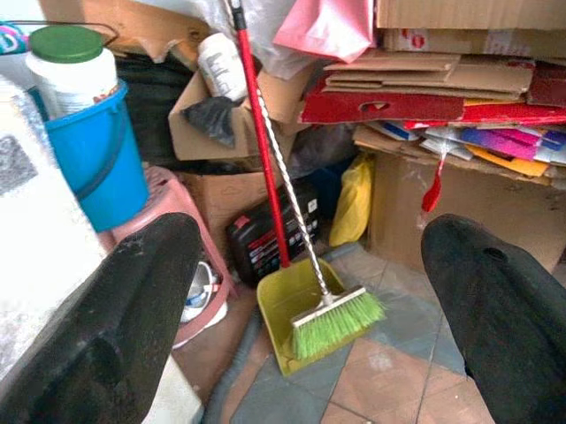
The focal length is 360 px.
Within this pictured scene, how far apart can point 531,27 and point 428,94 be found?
180 millimetres

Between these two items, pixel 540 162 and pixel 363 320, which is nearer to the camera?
pixel 540 162

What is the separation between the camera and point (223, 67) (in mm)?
924

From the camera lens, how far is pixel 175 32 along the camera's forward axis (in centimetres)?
93.5

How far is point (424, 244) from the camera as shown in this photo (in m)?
0.10

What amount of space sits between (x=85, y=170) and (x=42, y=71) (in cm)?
17.3

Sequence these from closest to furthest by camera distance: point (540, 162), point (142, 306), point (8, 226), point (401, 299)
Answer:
point (142, 306)
point (8, 226)
point (540, 162)
point (401, 299)

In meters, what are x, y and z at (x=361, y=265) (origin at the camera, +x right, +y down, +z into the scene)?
(0.235, 0.170, 1.095)

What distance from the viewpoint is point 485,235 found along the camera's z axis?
0.08 meters

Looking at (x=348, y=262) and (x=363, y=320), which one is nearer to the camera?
(x=363, y=320)

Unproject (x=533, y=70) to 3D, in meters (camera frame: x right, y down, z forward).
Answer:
(0.437, -0.246, 0.620)

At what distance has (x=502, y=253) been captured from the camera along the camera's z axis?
7.2cm

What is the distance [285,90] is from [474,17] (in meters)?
0.42

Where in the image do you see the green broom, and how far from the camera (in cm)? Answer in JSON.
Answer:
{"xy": [336, 321], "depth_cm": 90.4}

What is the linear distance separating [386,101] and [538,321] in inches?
25.71

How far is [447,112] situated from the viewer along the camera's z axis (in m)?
0.59

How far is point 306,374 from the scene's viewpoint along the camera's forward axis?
0.88 metres

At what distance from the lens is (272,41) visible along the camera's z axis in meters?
0.81
